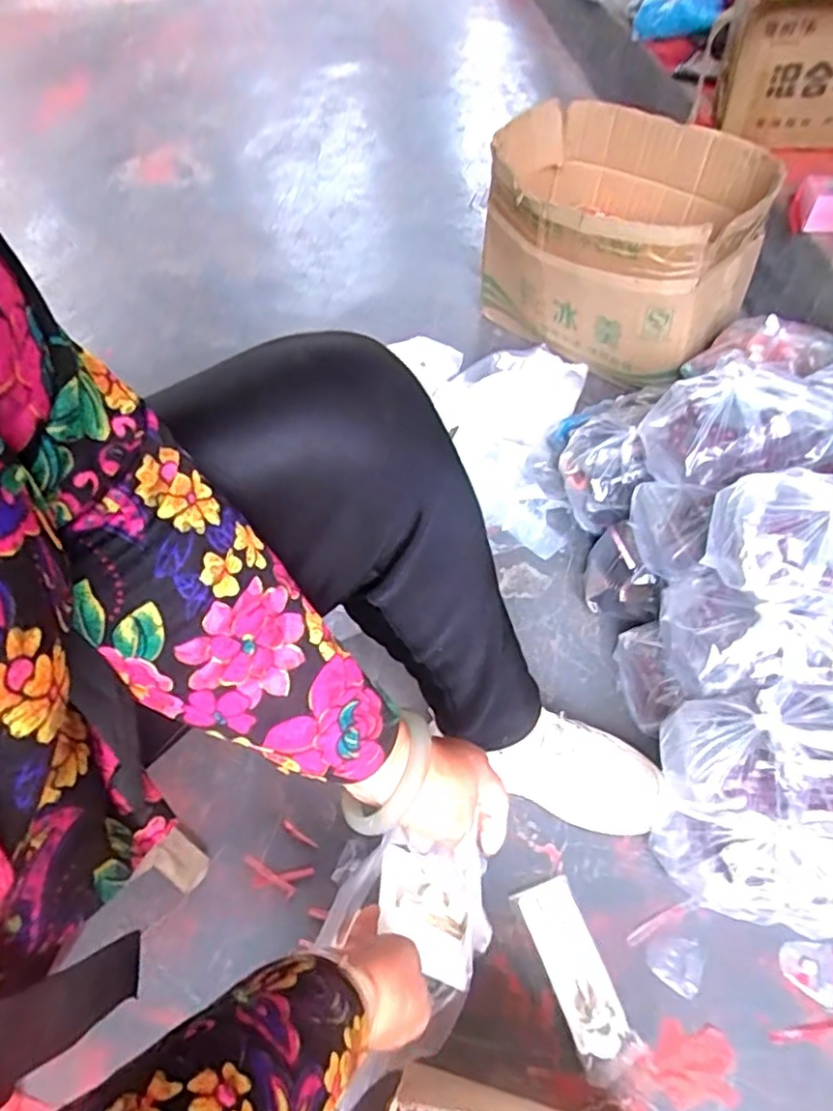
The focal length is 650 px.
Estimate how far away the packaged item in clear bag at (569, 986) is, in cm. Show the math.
Opposite edges: (539, 883), (628, 1093)
True size: about 19.8 cm
Size in pixels = sqrt((628 - 539)^2 + (1093 - 883)^2) = 228 px
Distance = focal length * true size / size in pixels = 650 * 19.8 / 228 = 56.4 cm
